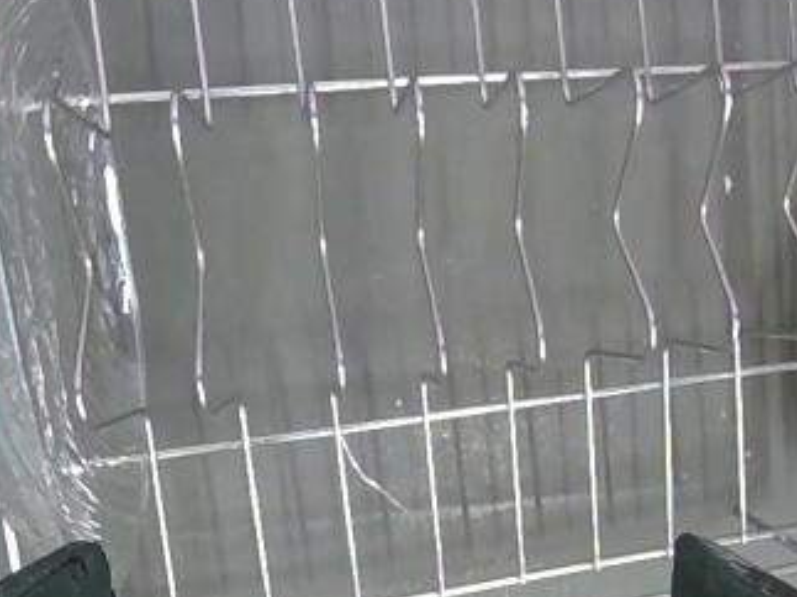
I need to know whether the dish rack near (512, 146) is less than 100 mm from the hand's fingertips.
No
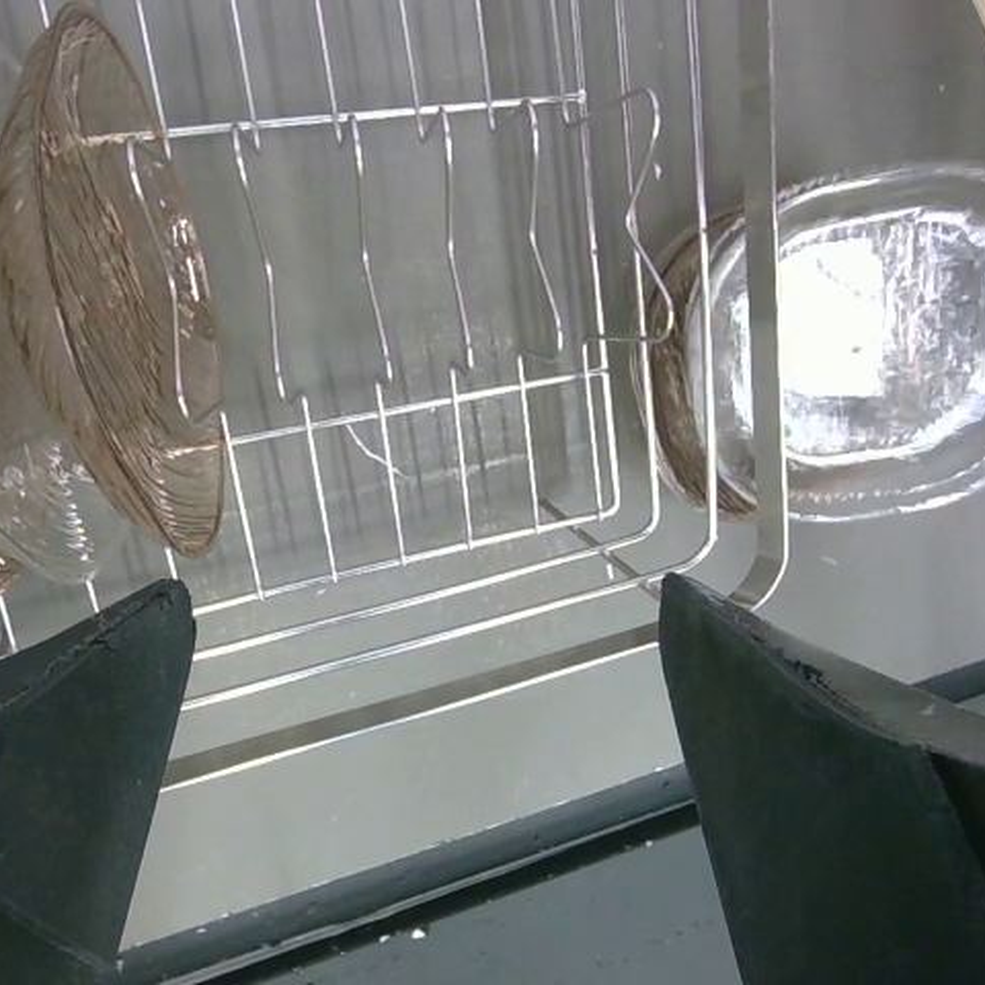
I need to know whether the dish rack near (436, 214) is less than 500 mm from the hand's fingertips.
Yes
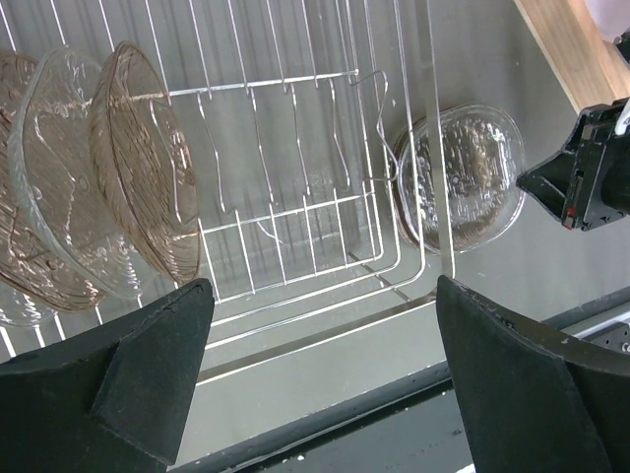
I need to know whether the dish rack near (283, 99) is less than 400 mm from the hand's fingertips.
Yes
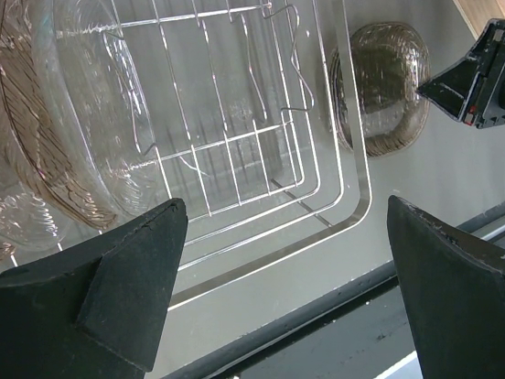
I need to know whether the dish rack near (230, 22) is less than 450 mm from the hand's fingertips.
Yes
